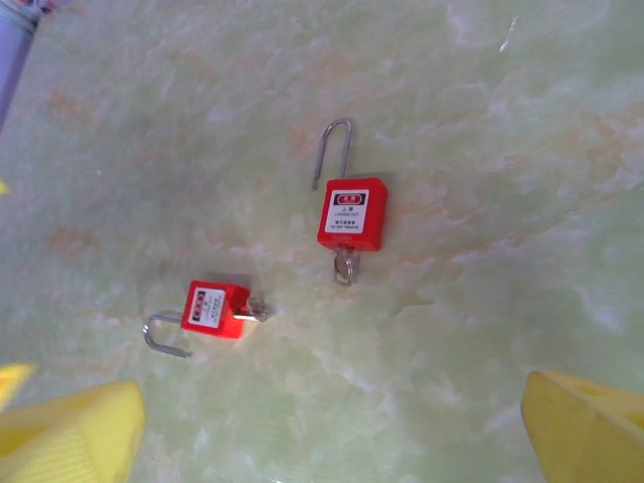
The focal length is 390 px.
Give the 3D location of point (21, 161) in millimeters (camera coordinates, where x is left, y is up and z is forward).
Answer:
(436, 116, 558)

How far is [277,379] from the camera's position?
0.884ft

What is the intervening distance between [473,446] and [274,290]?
162 millimetres

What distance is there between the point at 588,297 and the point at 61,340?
17.91 inches

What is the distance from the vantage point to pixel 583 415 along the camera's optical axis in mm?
73

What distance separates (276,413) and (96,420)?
0.665 feet

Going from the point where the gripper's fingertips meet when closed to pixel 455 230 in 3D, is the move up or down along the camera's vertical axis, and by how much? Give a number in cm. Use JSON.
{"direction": "up", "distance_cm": 4.3}

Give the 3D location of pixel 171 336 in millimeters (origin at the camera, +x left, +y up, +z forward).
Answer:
(128, -79, 327)

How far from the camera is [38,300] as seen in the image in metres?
0.436

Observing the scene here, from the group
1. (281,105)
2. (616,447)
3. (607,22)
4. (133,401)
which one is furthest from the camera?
(281,105)

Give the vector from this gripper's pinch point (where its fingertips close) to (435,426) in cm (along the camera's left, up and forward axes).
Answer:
(-6.0, -6.6, 12.3)

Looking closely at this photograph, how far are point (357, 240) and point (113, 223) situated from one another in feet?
0.962

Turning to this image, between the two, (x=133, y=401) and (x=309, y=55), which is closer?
(x=133, y=401)

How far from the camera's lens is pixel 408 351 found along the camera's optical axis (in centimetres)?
23.4

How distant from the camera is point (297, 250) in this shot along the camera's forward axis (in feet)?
0.958

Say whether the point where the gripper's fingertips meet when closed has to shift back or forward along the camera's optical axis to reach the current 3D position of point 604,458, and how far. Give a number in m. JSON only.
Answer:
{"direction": "back", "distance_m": 0.025}

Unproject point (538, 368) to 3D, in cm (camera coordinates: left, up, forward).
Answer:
(-11.1, -6.6, 20.1)

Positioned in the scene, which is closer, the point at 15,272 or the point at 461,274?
the point at 461,274

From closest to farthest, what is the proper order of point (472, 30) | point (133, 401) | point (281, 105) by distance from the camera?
point (133, 401) → point (472, 30) → point (281, 105)

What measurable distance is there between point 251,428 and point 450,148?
0.232 metres

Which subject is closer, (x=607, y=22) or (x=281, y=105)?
(x=607, y=22)

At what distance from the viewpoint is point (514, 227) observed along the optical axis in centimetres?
22.6

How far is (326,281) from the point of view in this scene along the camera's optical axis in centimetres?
27.3

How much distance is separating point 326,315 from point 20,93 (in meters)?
0.682

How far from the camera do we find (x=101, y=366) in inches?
14.05

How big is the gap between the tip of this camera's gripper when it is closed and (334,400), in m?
0.166

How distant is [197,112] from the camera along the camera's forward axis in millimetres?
396
